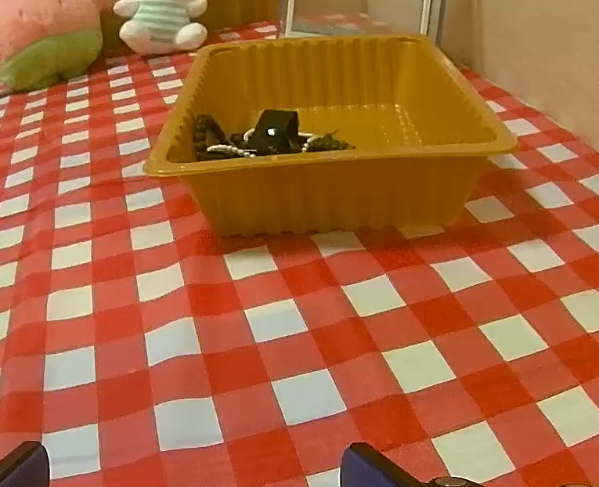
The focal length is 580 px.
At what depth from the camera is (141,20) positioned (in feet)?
2.250

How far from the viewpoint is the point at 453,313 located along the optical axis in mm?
288

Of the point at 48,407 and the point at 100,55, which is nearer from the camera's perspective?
the point at 48,407

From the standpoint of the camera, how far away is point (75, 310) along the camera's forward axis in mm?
308

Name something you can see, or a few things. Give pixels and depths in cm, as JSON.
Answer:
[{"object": "checkered bench", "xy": [196, 335], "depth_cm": 28.4}, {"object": "orange tray", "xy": [322, 196], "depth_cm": 33.0}]

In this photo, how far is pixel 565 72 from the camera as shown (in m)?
0.474

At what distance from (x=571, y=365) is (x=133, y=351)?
0.699 feet

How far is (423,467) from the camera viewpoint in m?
0.213

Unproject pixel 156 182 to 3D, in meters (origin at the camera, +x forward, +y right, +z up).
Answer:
(0.432, -0.107, 0.047)

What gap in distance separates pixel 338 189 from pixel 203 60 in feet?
0.719

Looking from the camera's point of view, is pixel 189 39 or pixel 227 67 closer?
pixel 227 67

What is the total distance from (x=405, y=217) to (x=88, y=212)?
0.724 feet

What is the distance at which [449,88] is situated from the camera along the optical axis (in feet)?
1.322

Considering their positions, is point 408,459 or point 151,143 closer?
point 408,459

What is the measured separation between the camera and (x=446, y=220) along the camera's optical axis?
0.352 m

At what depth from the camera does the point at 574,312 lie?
0.929ft

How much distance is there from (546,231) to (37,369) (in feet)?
1.003

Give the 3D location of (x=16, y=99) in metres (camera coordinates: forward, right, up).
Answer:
(0.670, -0.351, 0.194)
